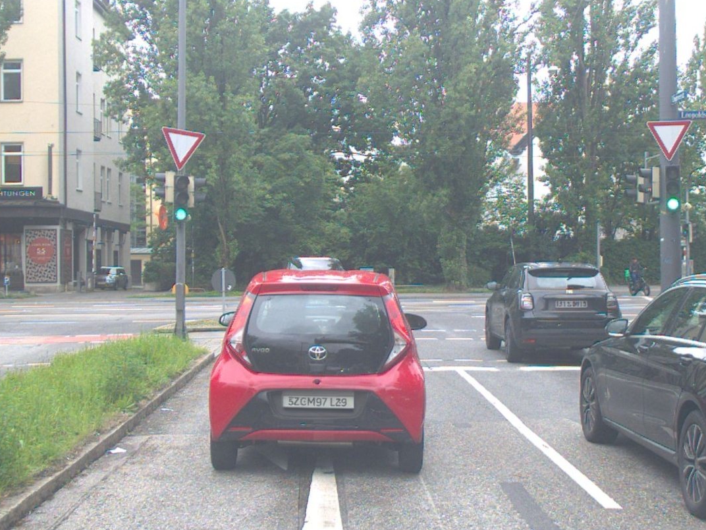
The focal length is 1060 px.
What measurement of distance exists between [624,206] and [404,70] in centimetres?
2322

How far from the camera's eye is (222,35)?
163ft

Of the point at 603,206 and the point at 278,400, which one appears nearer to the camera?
the point at 278,400

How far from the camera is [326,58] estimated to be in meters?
68.4

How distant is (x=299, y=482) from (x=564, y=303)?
30.9 ft

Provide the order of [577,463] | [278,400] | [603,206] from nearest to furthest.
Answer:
[278,400] < [577,463] < [603,206]

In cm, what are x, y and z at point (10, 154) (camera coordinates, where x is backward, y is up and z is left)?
(-5831, 578, 1876)

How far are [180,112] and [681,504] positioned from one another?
143 ft

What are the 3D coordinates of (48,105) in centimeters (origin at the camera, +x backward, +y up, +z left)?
(-5813, 831, 1664)

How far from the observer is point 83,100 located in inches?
2488

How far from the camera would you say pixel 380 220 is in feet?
193

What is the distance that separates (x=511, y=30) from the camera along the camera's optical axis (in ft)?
162

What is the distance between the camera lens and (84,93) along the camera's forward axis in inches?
2497

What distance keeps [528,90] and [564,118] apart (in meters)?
2.44

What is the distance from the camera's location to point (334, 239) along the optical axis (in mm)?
58938

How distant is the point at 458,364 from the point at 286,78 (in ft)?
191

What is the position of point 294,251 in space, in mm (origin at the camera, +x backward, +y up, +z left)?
(-57749, 700, 3146)

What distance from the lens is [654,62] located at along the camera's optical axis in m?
58.2

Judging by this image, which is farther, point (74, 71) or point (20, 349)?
point (74, 71)

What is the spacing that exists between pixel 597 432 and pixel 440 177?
42067 millimetres

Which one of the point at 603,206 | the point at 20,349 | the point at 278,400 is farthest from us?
the point at 603,206

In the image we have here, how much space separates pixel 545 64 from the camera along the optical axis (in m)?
49.6

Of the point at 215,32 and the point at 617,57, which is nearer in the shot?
the point at 215,32
